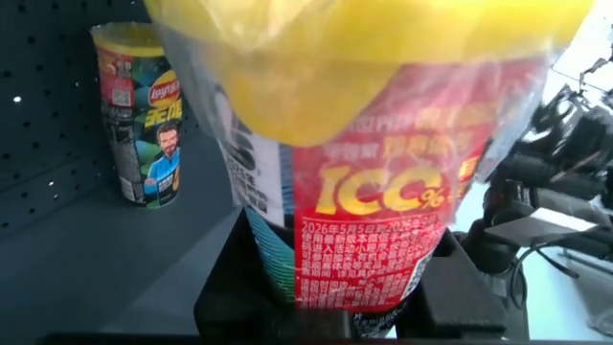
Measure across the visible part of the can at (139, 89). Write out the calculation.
True size ≈ 20.4 cm
Opposite edges: (131, 22), (154, 207)
Size in pixels = √((154 - 131)² + (207 - 22)²) = 186 px
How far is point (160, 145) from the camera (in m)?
0.343
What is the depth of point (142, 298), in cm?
30.1
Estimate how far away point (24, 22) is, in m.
0.253
